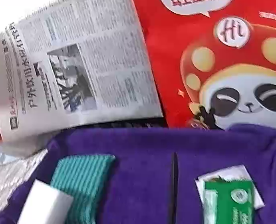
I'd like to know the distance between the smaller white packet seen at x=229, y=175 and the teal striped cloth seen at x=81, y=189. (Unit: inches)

7.3

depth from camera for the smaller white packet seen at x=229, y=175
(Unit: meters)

0.261

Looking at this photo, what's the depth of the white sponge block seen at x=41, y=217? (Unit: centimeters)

24.1

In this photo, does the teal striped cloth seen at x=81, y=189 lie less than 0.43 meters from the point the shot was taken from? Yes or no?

yes

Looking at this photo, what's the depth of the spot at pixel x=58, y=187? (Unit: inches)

12.4

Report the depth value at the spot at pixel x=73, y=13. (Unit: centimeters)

29.9

